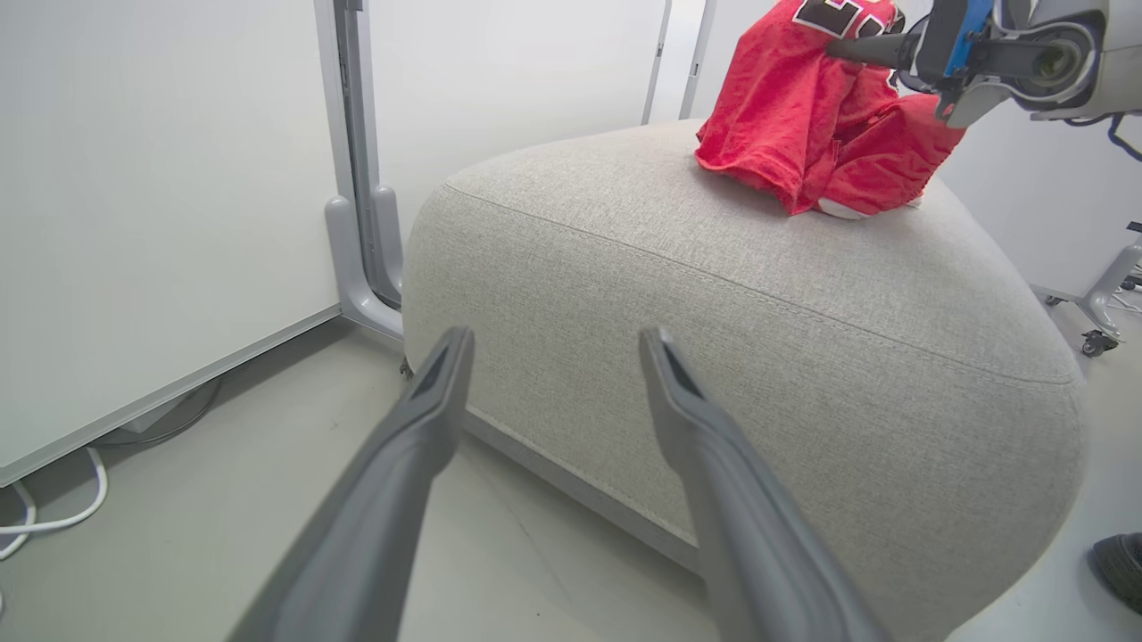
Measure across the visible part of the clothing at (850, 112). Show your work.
Actual size: about 18.2 cm
Edges: (735, 51), (943, 161)
Size in the image = sqrt((943 - 735)^2 + (161 - 51)^2) = 235 px
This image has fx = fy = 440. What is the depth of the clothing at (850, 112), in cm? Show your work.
Depth = focal length * actual size / size in the image = 440 * 18.2 / 235 = 34.1 cm
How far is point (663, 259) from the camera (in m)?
0.31
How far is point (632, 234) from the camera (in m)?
0.33
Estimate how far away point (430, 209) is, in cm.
41.9
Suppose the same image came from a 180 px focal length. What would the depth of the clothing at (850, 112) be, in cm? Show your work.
Depth = focal length * actual size / size in the image = 180 * 18.2 / 235 = 13.9 cm
